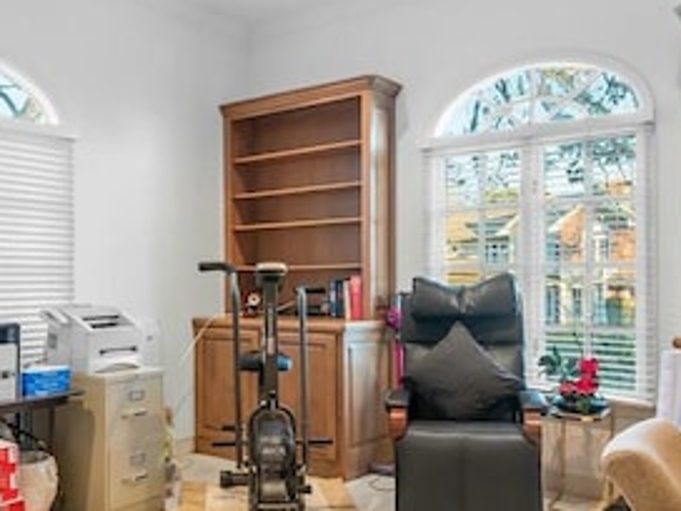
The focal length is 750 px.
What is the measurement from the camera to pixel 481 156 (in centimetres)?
467

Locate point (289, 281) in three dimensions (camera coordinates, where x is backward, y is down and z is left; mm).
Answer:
(-5317, 190, 387)

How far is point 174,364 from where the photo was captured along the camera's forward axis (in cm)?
491

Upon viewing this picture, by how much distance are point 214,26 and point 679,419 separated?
149 inches

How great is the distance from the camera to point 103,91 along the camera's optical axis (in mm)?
4433

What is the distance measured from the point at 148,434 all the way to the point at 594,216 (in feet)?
8.79

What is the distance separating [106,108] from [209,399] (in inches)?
77.9

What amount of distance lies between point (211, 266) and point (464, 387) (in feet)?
4.53

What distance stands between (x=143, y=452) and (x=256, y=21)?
331 cm

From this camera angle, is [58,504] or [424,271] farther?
[424,271]

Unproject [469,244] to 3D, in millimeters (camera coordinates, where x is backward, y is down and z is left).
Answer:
(-4690, -65, -759)

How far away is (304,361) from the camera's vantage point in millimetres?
3877

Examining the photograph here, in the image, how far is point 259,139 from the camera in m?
5.47

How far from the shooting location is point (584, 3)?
4351 millimetres

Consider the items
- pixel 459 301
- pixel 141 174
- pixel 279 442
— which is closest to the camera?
pixel 279 442

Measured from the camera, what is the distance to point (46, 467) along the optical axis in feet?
10.6

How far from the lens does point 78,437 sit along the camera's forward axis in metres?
3.46

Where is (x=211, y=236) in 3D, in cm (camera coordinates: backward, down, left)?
(-524, -13, 93)

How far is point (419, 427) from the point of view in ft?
11.5

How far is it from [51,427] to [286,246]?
7.45 ft

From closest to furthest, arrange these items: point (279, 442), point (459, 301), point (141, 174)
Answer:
point (279, 442) < point (459, 301) < point (141, 174)

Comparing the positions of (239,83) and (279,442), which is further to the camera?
(239,83)
